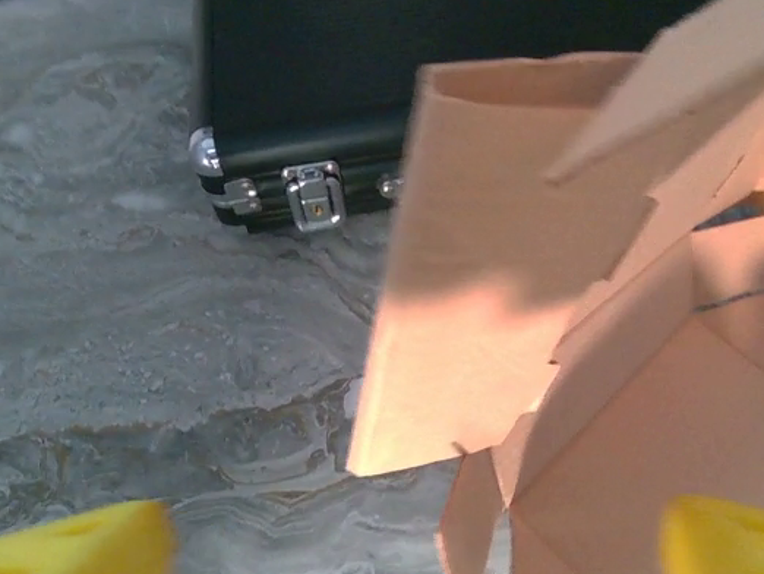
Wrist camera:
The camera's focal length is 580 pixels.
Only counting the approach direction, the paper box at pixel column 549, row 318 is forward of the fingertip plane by 1.3 in.
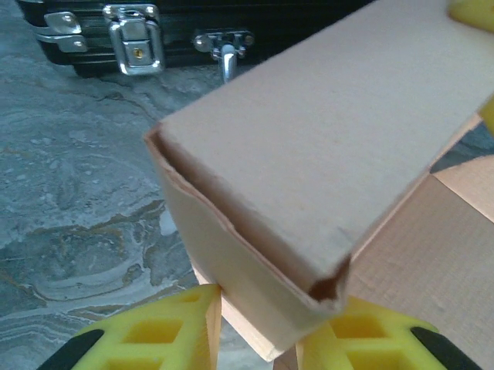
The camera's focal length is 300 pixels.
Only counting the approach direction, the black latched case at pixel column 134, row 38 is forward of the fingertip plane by 4.2 in.
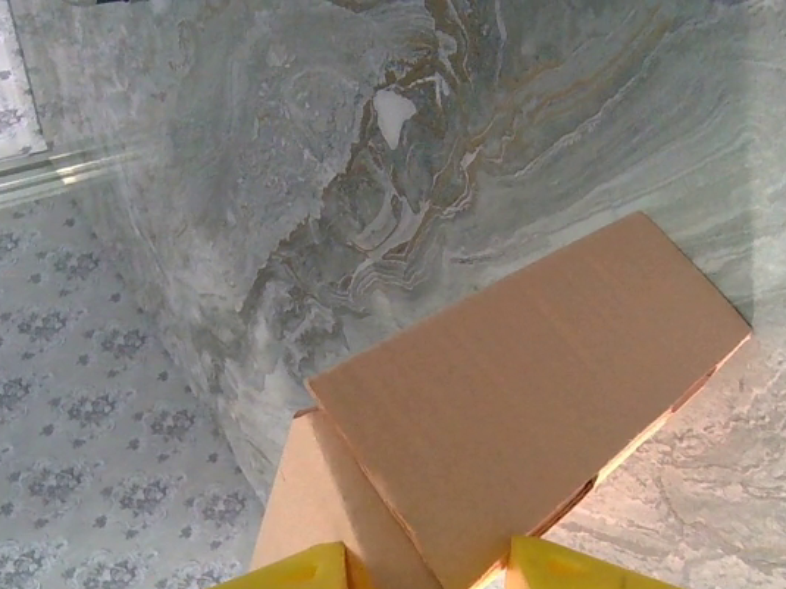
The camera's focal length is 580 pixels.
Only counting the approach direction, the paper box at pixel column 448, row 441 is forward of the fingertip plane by 0.4 in.
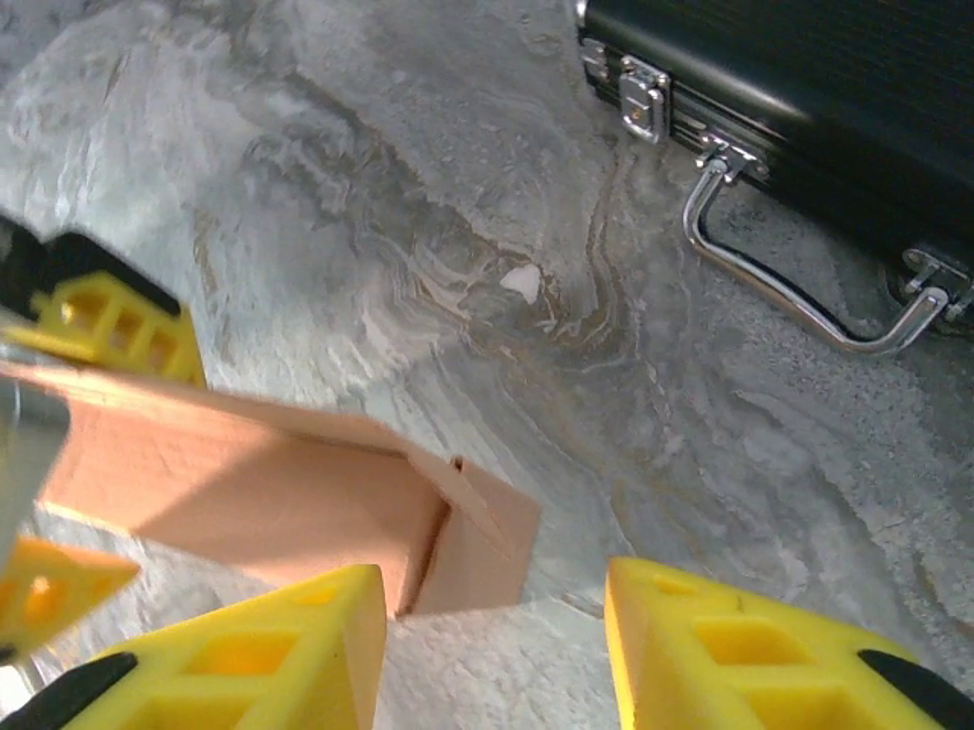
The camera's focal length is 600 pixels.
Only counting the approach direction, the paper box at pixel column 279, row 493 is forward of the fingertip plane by 2.3 in.
